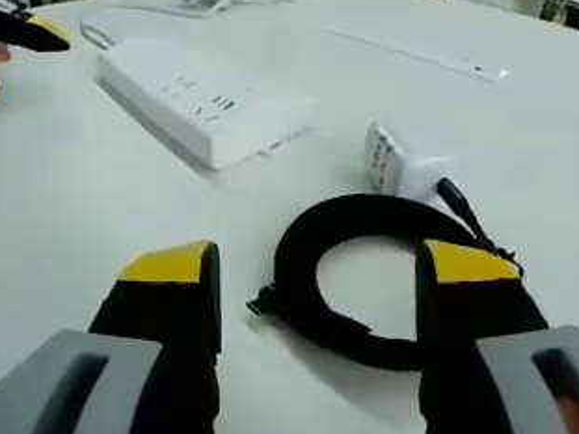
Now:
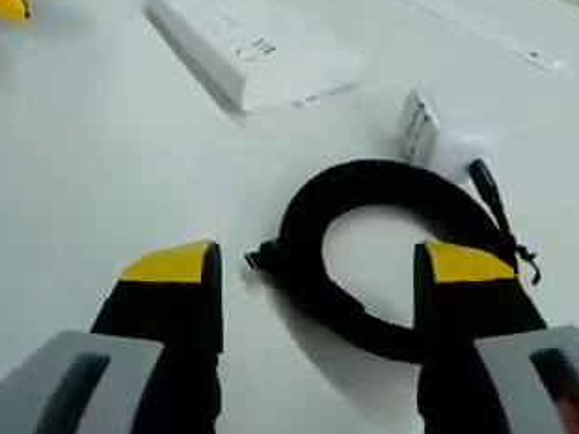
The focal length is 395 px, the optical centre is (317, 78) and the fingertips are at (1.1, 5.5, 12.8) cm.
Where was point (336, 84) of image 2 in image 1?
[295, 129]
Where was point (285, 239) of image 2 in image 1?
[280, 280]
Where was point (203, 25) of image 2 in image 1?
[159, 88]
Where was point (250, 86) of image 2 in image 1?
[216, 144]
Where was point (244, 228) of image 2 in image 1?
[238, 275]
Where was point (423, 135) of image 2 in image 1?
[389, 165]
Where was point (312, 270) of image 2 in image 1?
[311, 302]
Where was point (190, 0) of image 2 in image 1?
[140, 64]
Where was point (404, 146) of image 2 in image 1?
[373, 178]
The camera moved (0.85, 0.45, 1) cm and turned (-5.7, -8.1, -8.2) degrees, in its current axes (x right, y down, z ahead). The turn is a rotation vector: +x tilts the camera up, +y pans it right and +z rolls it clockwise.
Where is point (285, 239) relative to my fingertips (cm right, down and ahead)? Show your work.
In image 1: (280, 280)
Lens distortion: too large to triangulate
Depth ≈ 13.9 cm
Right of the camera ≈ -1.2 cm
Down from the camera ≈ 6.0 cm
Offset = (right, down, depth) - fingertips = (-1.2, 6.0, 13.9) - (1.1, 5.5, 12.8) = (-2.3, 0.5, 1.1) cm
Would the fingertips close on that exact spot? maybe
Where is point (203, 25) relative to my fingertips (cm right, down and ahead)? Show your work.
In image 1: (159, 88)
Lens distortion: too large to triangulate
Depth ≈ 27.6 cm
Right of the camera ≈ -8.2 cm
Down from the camera ≈ -3.9 cm
Offset = (right, down, depth) - fingertips = (-8.2, -3.9, 27.6) - (1.1, 5.5, 12.8) = (-9.3, -9.4, 14.8) cm
Would the fingertips close on that exact spot? no
